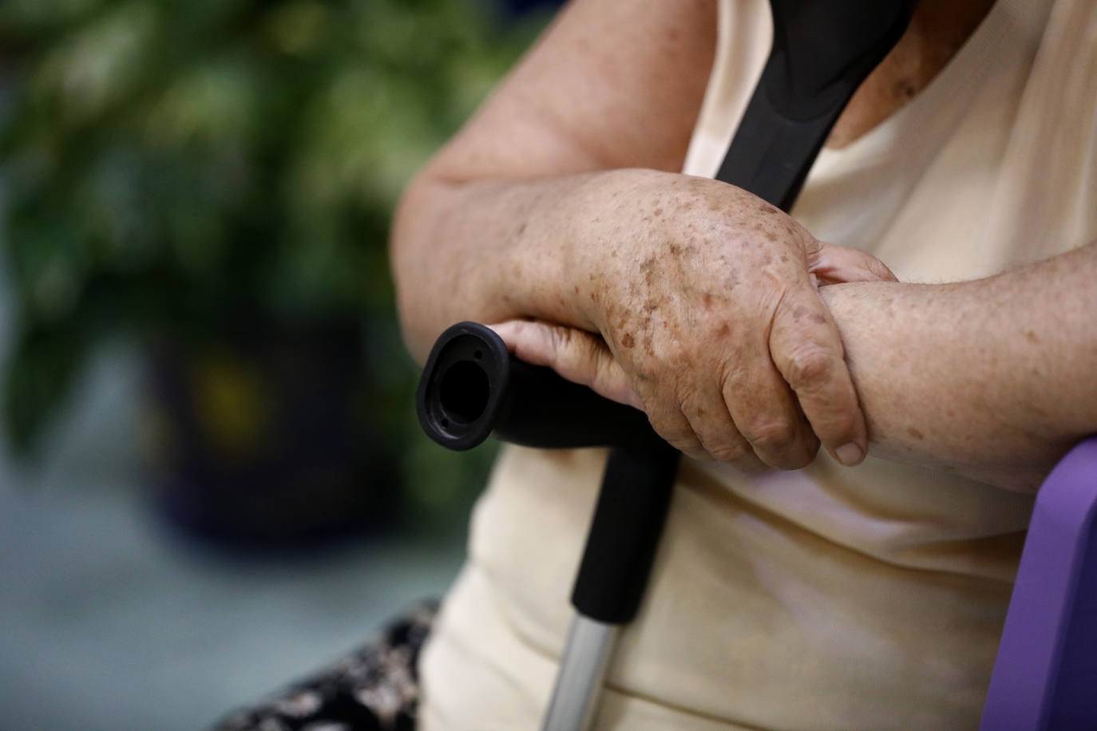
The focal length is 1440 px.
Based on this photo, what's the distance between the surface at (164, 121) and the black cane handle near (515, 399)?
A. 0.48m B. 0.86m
B.

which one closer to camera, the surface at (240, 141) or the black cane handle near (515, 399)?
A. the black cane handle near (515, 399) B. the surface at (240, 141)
A.

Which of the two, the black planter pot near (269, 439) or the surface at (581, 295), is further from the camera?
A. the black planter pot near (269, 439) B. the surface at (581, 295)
A.

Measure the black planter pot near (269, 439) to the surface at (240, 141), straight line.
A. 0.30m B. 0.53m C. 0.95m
A.

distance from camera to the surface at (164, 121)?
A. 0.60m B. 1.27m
B.

